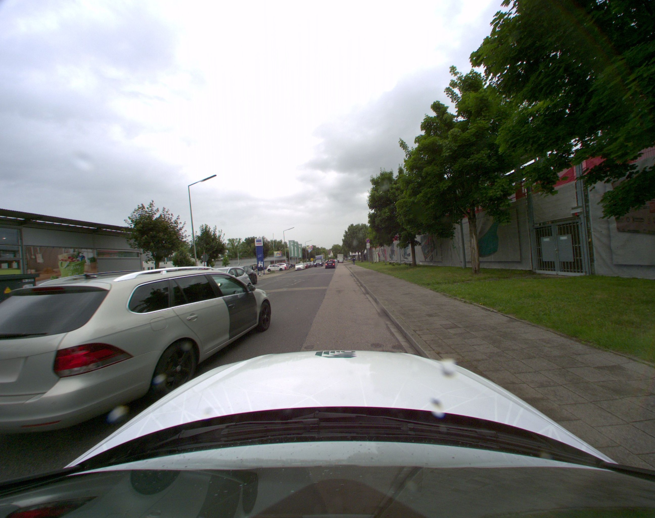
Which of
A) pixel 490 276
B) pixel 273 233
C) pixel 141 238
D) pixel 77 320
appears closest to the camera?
pixel 77 320

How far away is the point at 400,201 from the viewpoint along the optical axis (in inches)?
512

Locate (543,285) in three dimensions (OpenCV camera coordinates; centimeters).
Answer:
(616, 80, 715)

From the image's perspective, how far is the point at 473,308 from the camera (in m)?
5.81

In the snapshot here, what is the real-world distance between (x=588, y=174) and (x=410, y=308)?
4511 millimetres

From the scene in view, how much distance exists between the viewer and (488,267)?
1419cm

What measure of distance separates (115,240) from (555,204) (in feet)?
87.2

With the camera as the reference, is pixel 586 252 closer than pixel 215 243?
Yes

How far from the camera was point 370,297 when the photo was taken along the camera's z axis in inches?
379

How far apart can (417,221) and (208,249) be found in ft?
75.8

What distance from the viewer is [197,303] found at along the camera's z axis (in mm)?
3289

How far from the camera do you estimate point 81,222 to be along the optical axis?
48.7ft

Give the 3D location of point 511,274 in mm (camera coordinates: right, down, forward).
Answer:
(8041, 728, 10983)

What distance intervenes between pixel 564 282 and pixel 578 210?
11.1 ft

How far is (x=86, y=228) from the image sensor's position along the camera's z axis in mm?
16139

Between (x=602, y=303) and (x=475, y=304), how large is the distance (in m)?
2.17

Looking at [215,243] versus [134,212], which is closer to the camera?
[134,212]

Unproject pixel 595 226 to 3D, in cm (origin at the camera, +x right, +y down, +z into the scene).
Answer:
(883, -102, 820)

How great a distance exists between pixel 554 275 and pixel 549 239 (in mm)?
1436

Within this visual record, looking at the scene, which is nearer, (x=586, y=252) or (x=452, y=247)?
(x=586, y=252)

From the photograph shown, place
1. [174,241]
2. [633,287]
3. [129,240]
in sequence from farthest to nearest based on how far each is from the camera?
[129,240]
[174,241]
[633,287]

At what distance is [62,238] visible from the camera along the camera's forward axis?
1491 cm

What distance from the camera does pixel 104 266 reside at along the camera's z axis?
17376mm
